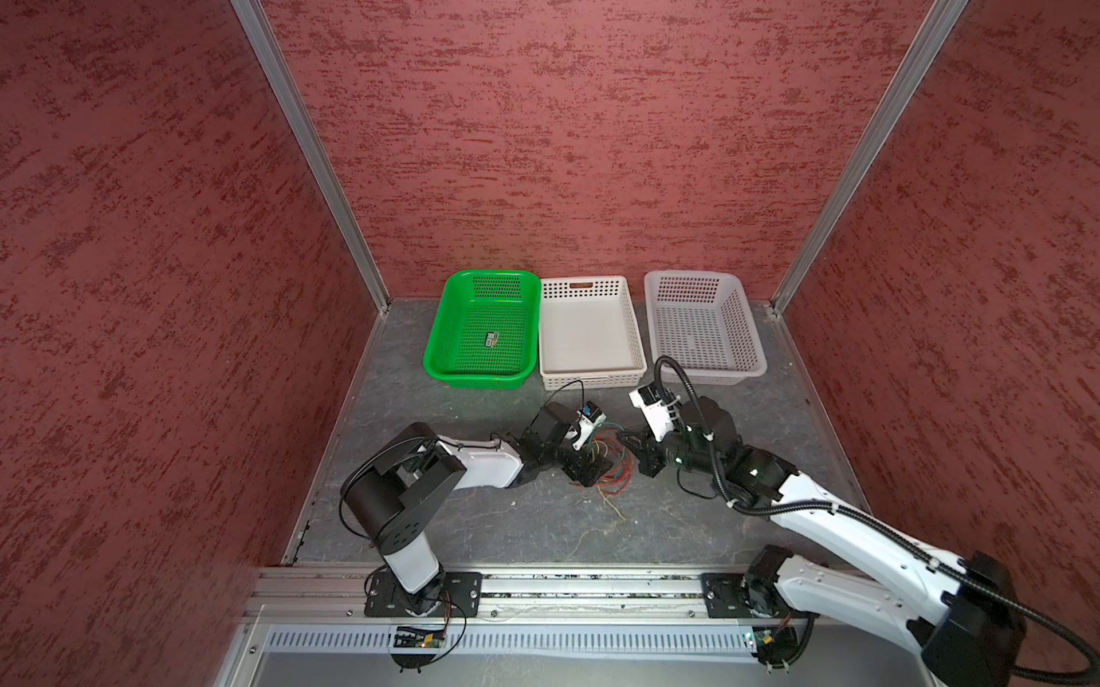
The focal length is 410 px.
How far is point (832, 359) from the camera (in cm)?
105.0
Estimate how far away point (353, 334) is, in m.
1.121
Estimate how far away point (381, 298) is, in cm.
124.9
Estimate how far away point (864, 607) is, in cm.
52.4
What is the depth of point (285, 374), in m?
0.840
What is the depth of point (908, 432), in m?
0.812
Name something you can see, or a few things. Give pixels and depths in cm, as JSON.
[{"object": "green plastic basket", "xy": [484, 334], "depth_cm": 116.4}, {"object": "aluminium base rail", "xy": [510, 596], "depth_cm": 76.3}]
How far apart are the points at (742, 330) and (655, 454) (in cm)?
56.0
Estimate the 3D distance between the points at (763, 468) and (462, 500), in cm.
59.1
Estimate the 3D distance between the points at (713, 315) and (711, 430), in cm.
71.9
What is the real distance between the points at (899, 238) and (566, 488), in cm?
86.0
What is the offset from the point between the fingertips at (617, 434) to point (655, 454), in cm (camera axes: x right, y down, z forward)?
5.2, 1.3, -8.9
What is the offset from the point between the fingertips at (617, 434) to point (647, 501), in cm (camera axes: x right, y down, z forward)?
7.6, 16.3, 10.2
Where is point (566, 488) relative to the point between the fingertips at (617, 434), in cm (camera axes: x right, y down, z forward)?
-9.4, 14.2, 11.9
